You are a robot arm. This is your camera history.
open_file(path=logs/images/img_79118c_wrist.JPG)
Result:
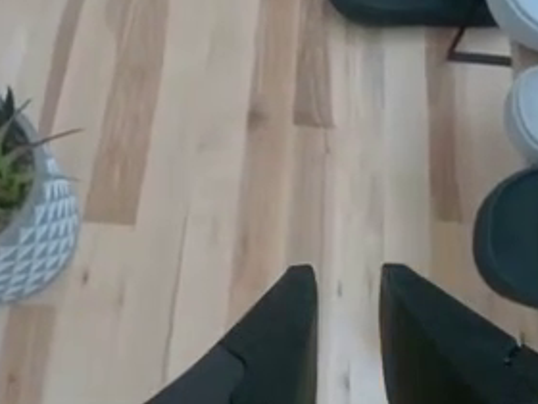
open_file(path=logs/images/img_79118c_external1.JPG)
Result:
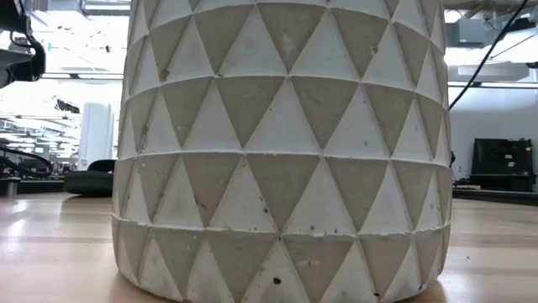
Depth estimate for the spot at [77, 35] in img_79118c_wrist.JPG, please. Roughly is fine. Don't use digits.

Sixty-one centimetres.

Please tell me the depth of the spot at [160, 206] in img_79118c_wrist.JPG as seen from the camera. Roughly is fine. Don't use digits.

Fifty-six centimetres.

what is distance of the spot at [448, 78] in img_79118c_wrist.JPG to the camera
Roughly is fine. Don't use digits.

Sixty-two centimetres.

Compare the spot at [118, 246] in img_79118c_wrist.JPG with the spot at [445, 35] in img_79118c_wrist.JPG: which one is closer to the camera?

The spot at [118, 246] in img_79118c_wrist.JPG.

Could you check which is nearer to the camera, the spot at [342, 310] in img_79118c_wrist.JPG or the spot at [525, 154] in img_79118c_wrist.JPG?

The spot at [525, 154] in img_79118c_wrist.JPG.

